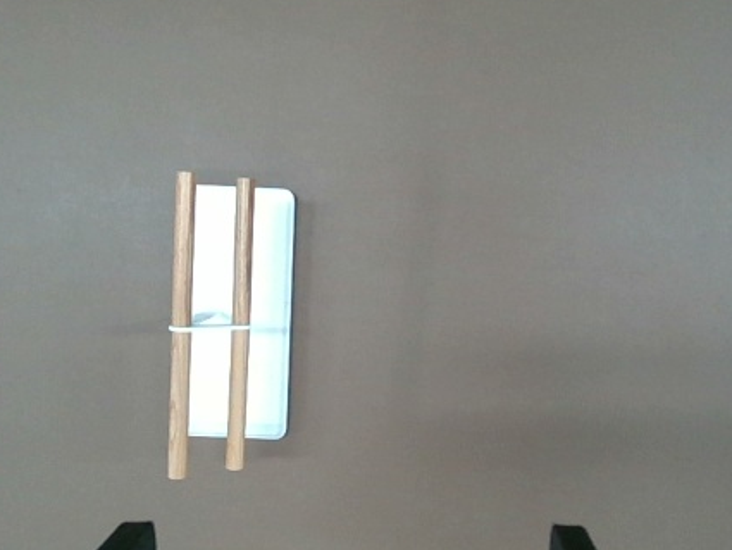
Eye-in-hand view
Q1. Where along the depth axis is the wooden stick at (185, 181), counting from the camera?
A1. Approx. 50.3 cm

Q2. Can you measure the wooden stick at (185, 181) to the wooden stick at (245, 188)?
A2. Approx. 4.8 cm

